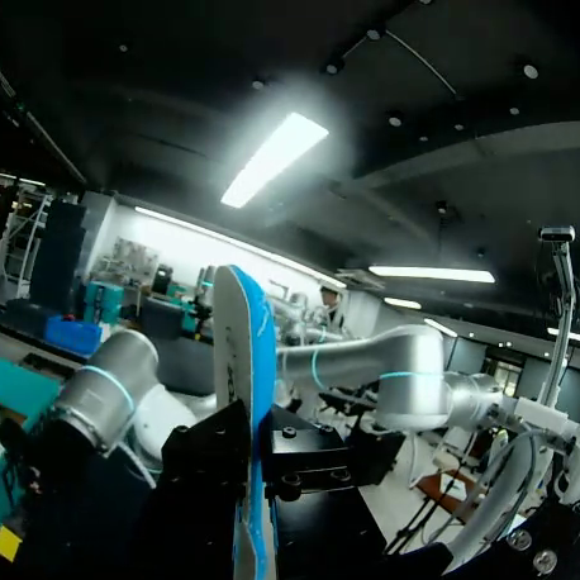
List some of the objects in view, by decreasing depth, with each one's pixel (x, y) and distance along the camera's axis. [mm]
1. blue plastic bin: [103, 300]; 1710 mm
2. blue plastic bin: [81, 337]; 1229 mm

